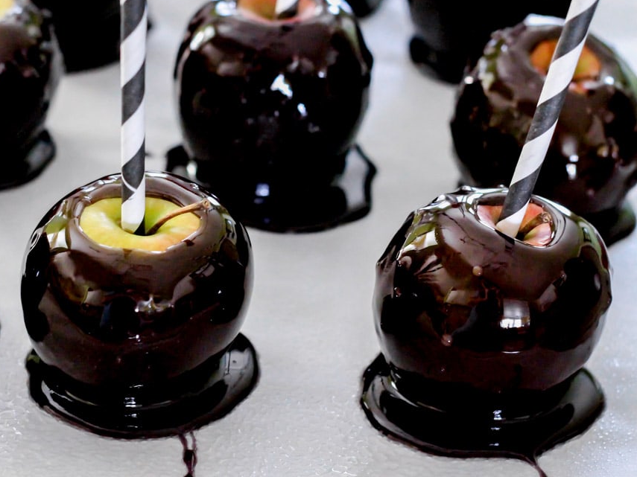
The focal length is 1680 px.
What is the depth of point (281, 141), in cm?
59.4
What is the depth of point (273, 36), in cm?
58.3
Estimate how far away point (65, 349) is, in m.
0.50
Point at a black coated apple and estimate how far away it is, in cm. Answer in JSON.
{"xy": [488, 327], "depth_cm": 49.0}
